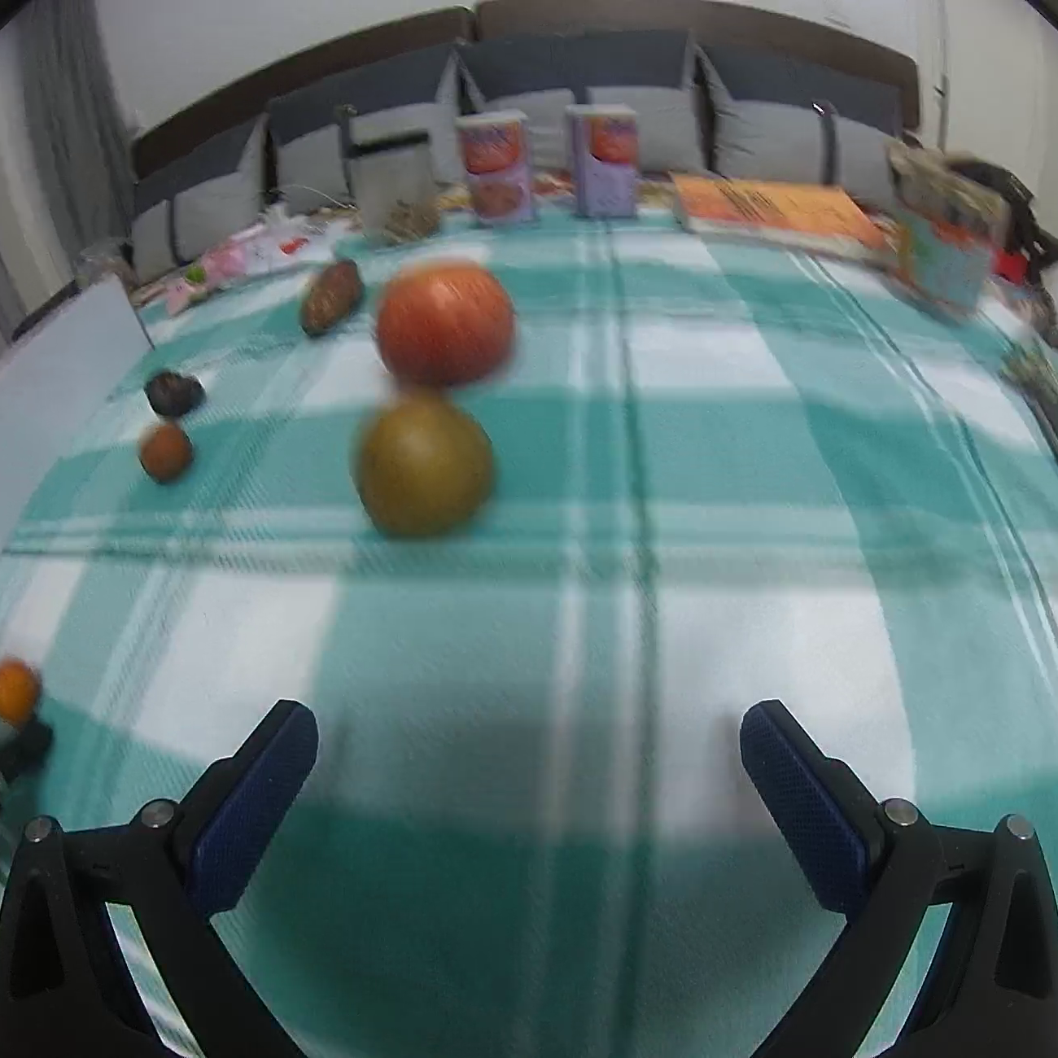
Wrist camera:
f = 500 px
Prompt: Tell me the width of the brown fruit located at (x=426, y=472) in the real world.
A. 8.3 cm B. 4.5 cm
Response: B. 4.5 cm

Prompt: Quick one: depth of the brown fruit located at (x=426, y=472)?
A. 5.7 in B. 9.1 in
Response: A. 5.7 in

